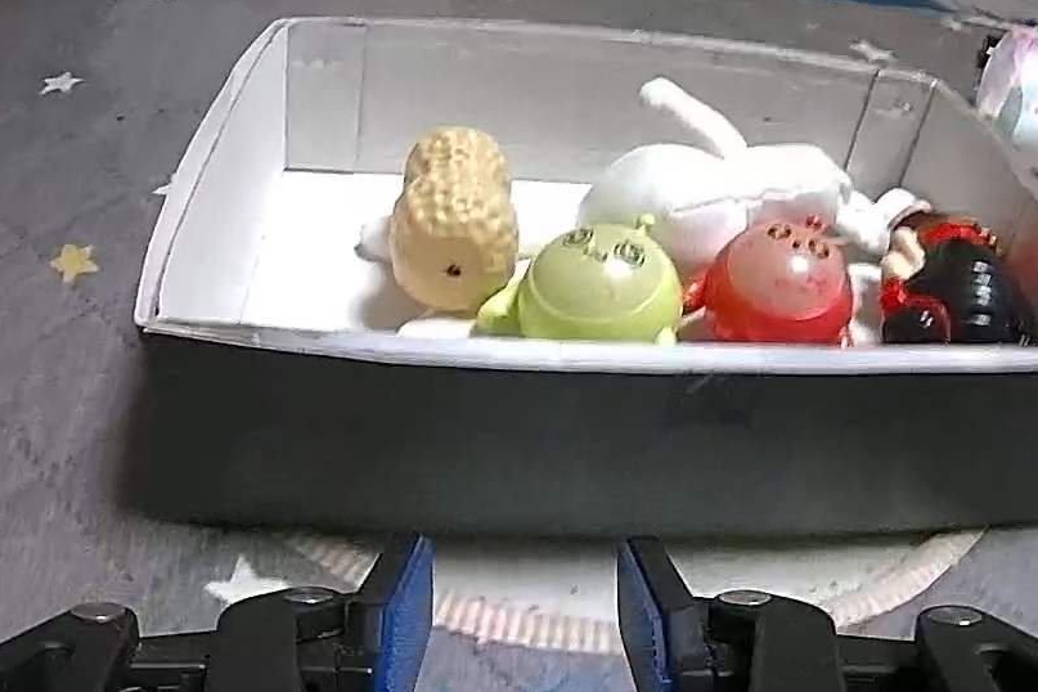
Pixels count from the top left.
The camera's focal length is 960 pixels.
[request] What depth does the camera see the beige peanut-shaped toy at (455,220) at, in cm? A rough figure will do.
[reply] Its depth is about 28cm.
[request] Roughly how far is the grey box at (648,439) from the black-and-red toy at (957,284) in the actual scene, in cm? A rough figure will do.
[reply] Estimated: 13cm.
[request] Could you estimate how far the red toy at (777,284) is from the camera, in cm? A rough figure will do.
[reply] Around 29cm.
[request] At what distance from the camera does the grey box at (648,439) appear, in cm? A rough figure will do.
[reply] I'd say 23cm.
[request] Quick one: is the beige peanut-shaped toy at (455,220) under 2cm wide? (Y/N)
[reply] N.
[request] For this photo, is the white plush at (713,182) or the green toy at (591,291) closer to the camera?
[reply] Pretty sure it's the green toy.
